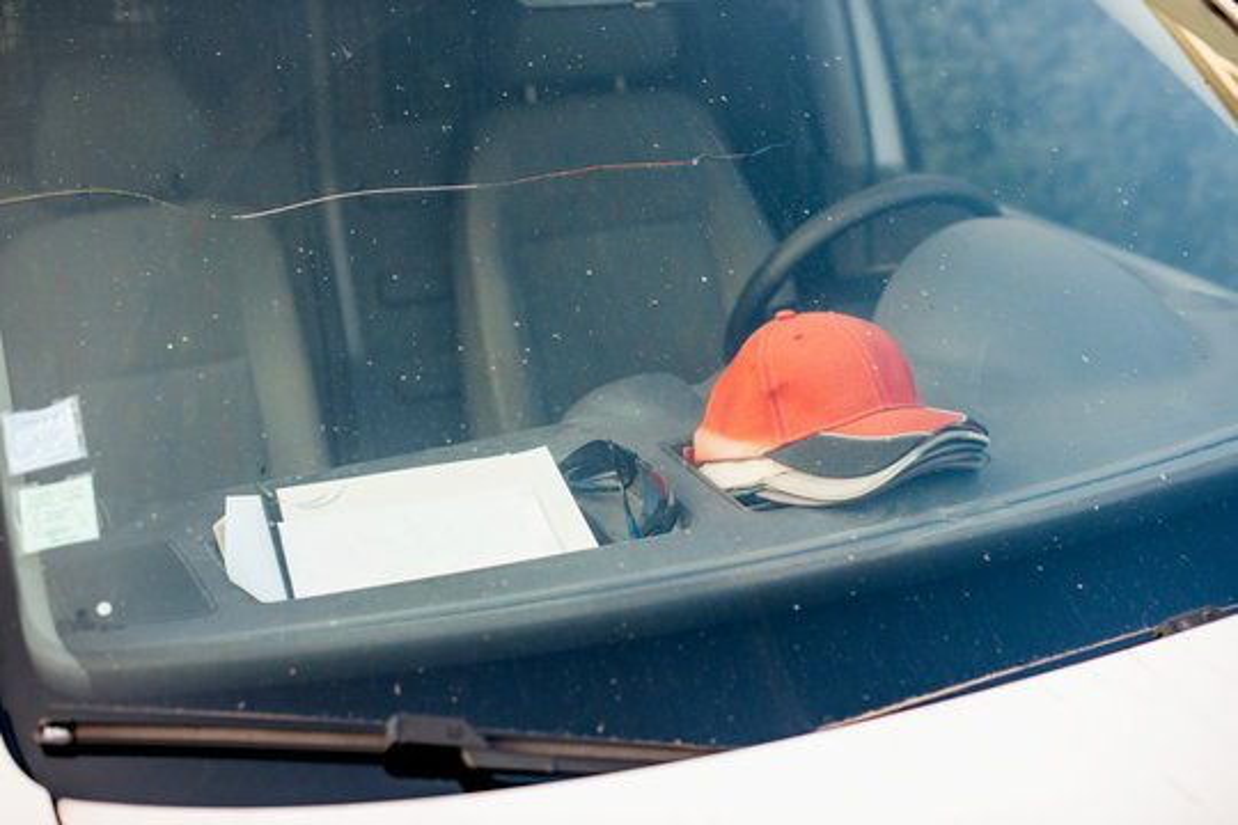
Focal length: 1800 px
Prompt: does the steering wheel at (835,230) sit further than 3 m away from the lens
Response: No.

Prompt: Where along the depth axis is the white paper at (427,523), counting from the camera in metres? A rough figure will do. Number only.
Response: 1.6

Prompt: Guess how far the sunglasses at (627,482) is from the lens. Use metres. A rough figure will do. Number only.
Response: 1.6

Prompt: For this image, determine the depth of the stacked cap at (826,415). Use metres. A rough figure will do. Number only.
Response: 1.7

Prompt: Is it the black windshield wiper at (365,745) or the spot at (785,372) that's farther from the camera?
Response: spot at (785,372)

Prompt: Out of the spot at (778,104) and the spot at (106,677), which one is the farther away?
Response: spot at (778,104)

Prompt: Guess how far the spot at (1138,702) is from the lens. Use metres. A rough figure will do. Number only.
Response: 1.4

